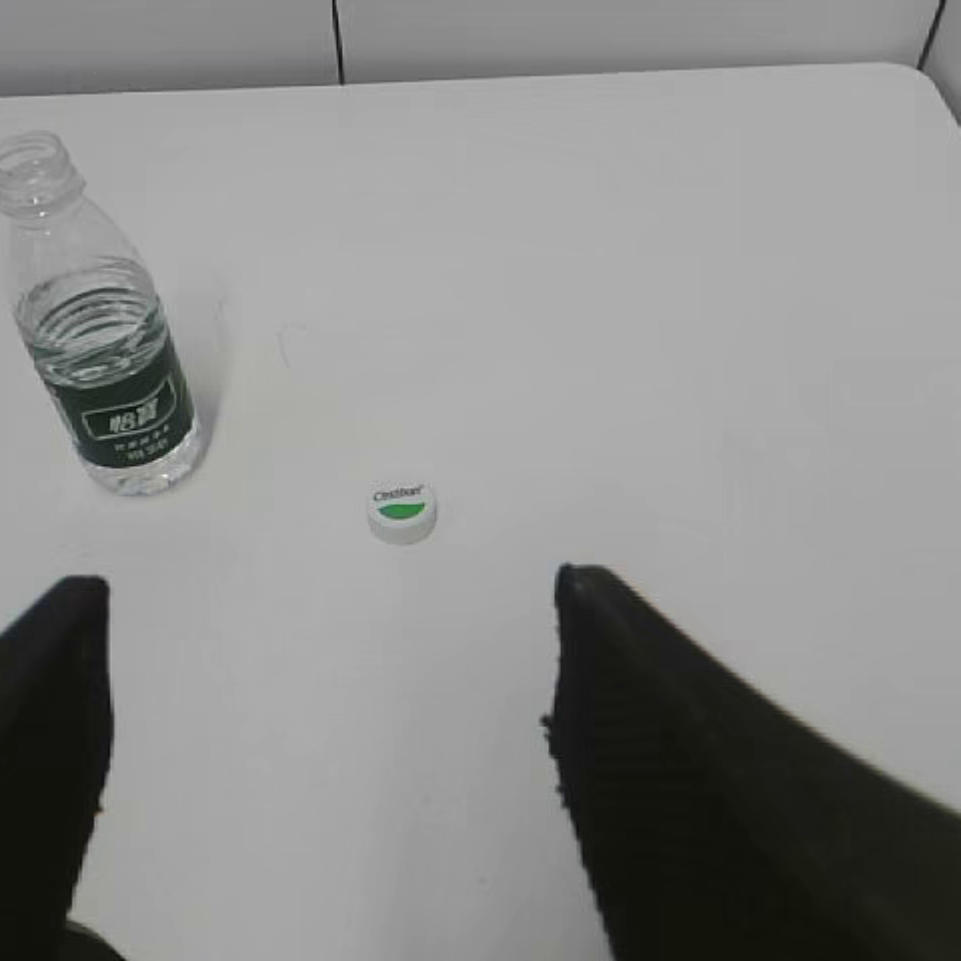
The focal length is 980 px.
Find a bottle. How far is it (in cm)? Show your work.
Location: (95, 319)
Opposite edges: (22, 343), (154, 283)
Size in the image = sqrt((154 - 22)^2 + (343 - 283)^2) = 145 px
True size: about 5.8 cm
Distance from the camera = focal length * true size / size in the image = 980 * 5.8 / 145 = 39.2 cm
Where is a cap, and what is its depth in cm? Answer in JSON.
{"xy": [403, 511], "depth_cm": 43.3}
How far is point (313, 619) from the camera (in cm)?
41.4
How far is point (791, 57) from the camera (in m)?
0.700
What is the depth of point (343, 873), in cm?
34.3
